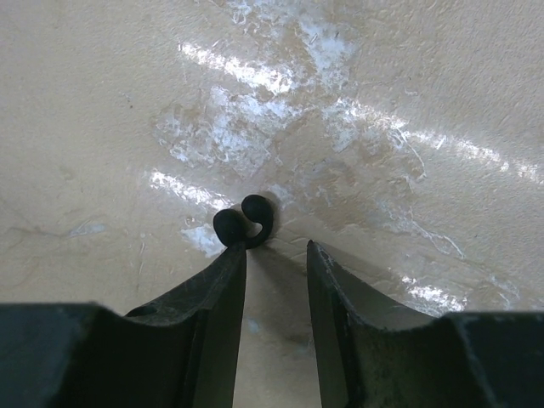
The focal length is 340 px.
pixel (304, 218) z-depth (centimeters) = 15
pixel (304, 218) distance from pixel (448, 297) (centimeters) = 7
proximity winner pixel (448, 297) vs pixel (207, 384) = pixel (207, 384)
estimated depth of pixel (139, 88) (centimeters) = 16
